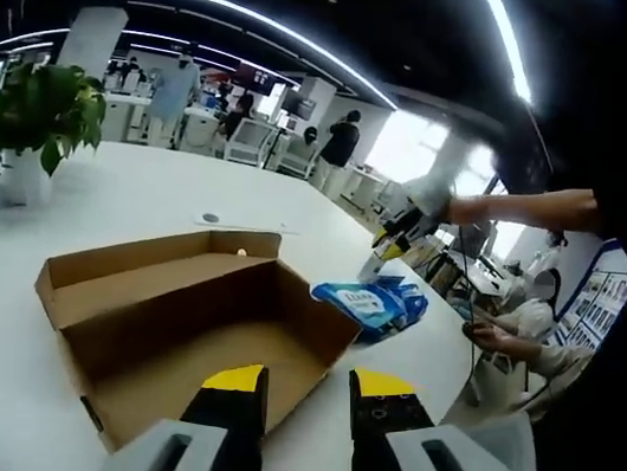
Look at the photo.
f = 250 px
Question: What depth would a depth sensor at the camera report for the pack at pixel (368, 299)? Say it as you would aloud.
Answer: Forty-six centimetres

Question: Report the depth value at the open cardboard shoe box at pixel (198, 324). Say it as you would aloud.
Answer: Twenty-eight centimetres

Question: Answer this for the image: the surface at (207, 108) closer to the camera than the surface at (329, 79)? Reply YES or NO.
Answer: YES

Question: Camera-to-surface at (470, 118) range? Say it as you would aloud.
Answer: Three hundred twenty-three centimetres

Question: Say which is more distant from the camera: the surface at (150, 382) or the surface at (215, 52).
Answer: The surface at (215, 52)

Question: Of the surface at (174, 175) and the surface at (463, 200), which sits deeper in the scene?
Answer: The surface at (174, 175)

